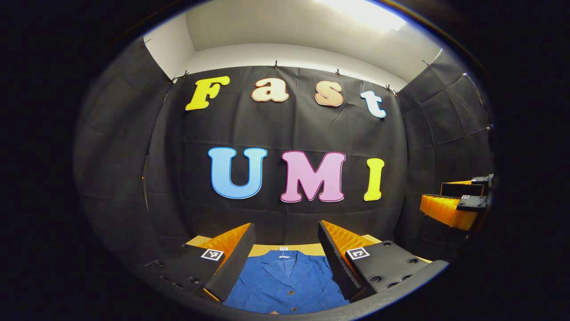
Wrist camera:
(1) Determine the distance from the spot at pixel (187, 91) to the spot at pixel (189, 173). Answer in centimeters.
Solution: About 74.1 centimeters
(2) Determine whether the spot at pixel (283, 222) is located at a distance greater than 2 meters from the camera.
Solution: No
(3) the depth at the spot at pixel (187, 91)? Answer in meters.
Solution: About 0.782 meters
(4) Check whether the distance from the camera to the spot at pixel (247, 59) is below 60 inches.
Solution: Yes
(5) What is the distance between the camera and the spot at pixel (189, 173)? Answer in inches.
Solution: About 29.4 inches
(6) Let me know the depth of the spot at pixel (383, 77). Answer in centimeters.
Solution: About 92.3 centimeters
